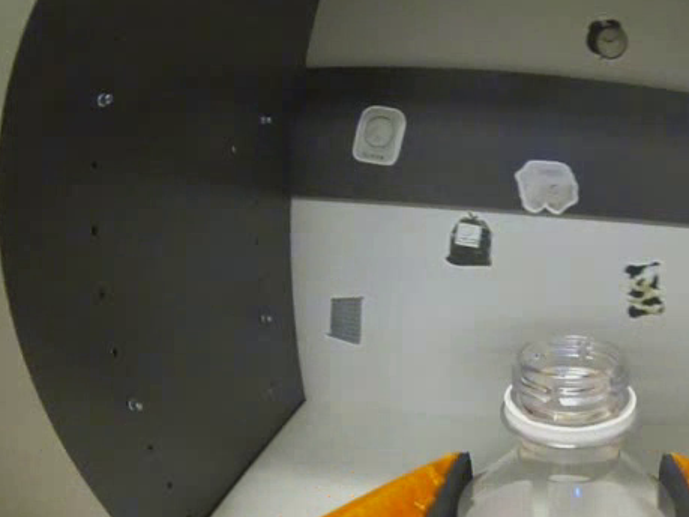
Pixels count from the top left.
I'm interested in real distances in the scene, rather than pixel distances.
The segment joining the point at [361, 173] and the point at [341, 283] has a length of 3.8 inches.
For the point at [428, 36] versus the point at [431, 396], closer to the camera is the point at [428, 36].
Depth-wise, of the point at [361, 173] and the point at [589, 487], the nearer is the point at [589, 487].
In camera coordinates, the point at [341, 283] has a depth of 15.0 inches.
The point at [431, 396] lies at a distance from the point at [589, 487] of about 11.6 inches.
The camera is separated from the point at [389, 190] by 13.9 inches.
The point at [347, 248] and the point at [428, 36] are 7.4 inches apart.
